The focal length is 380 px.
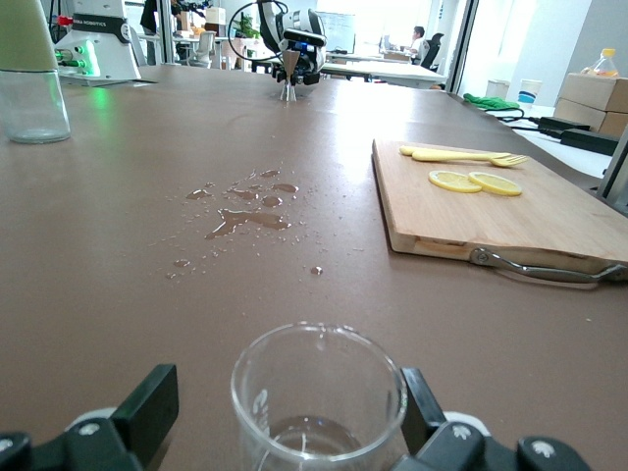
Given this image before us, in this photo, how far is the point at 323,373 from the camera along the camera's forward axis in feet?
0.536

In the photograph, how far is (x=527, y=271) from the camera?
28.2 cm

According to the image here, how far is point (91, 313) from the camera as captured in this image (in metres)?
0.208

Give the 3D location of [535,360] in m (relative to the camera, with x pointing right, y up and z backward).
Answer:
(0.119, -0.067, -0.205)

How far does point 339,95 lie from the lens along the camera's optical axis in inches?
44.46

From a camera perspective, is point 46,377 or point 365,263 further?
point 365,263

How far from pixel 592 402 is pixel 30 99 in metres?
0.599

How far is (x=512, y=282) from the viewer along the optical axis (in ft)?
0.906

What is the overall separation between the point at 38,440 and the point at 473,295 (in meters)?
0.243

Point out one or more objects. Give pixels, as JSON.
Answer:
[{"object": "glass cup", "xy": [316, 397]}]

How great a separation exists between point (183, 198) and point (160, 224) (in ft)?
0.189

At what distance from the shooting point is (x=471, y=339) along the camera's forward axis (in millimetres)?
217

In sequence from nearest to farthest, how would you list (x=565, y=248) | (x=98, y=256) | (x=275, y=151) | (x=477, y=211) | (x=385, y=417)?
(x=385, y=417)
(x=98, y=256)
(x=565, y=248)
(x=477, y=211)
(x=275, y=151)

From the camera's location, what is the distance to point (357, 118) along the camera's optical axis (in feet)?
2.689

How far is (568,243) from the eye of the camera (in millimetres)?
303

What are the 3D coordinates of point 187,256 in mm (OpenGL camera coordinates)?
(-91, -14, -270)

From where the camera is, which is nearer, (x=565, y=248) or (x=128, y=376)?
(x=128, y=376)

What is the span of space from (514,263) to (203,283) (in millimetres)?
226
